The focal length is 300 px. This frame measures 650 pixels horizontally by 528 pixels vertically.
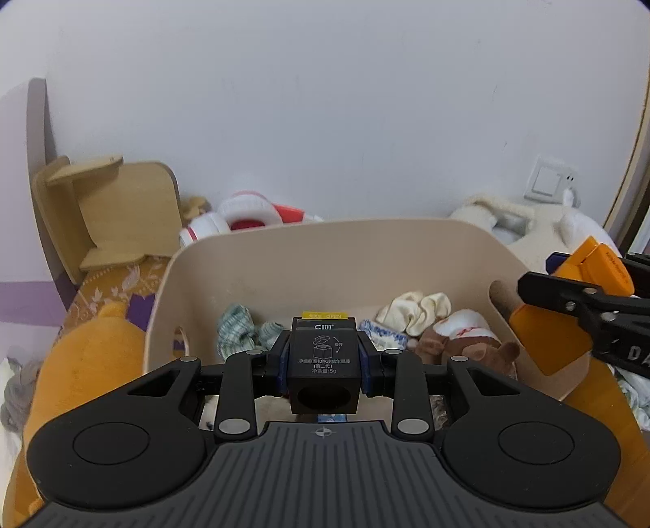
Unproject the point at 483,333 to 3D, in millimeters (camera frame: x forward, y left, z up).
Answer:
(213, -124, -52)

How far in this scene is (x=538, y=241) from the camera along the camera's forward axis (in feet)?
0.934

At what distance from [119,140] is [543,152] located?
2.230 ft

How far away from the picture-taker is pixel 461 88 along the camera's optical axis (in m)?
0.341

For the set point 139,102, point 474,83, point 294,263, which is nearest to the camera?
point 294,263

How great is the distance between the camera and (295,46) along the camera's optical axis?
0.289 meters

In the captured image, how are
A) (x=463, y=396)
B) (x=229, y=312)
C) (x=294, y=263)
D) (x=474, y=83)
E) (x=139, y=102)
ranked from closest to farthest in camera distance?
1. (x=463, y=396)
2. (x=229, y=312)
3. (x=294, y=263)
4. (x=139, y=102)
5. (x=474, y=83)

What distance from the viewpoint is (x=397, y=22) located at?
278mm

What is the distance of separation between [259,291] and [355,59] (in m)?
0.294

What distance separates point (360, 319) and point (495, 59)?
0.411 m

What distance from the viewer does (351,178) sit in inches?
16.25

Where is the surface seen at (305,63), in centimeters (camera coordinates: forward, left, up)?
(30.6, 2.4, 24.3)

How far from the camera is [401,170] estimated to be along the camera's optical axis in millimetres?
415

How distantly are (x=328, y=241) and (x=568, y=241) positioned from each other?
0.269m

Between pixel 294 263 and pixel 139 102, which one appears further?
pixel 139 102

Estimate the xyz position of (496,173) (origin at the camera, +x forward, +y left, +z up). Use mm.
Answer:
(434, -286, 156)

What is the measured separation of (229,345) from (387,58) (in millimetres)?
366

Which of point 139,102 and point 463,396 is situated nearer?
point 463,396

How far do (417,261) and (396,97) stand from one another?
219 mm

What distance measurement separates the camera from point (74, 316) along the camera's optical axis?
28.6 cm

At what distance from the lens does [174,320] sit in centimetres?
19.3

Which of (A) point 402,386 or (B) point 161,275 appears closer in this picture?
(A) point 402,386

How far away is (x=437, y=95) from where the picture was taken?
0.347m
